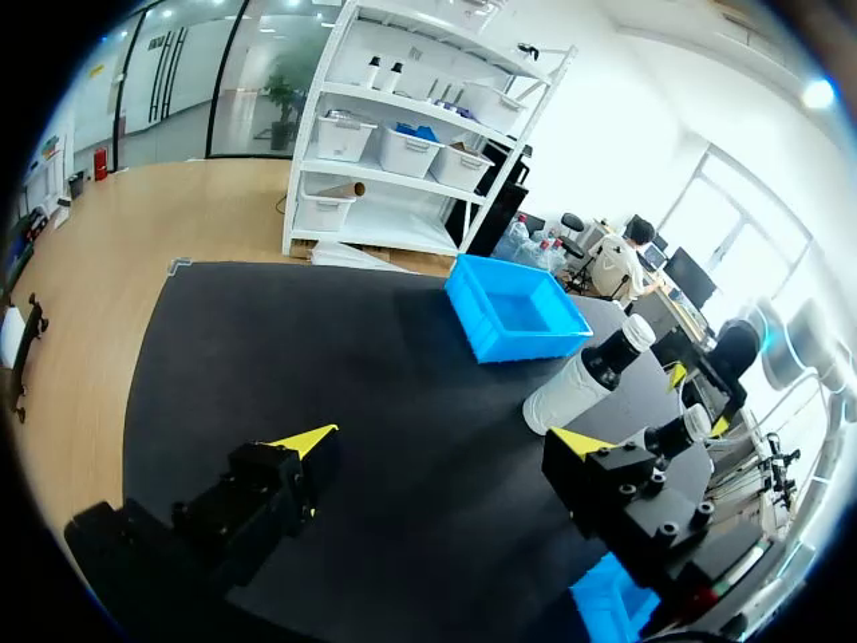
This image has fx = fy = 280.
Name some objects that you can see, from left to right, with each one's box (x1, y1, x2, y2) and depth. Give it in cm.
white metal shelf: [292, 197, 458, 256]; 163.8 cm
white plastic bin: [295, 186, 356, 232]; 133.6 cm
white metal shelf: [300, 143, 485, 205]; 120.2 cm
cardboard tube: [316, 182, 366, 198]; 130.6 cm
white plastic bin: [317, 117, 378, 162]; 107.1 cm
white metal shelf: [321, 82, 516, 147]; 105.7 cm
white plastic bin: [379, 126, 443, 178]; 119.4 cm
white plastic bin: [431, 146, 494, 192]; 135.3 cm
blue plastic bin: [445, 255, 592, 363]; 51.3 cm
white plastic bin: [459, 83, 526, 134]; 112.9 cm
clear plastic bottle: [491, 214, 529, 261]; 197.8 cm
clear plastic bottle: [513, 240, 550, 269]; 185.1 cm
white bottle: [522, 313, 655, 435]; 28.2 cm

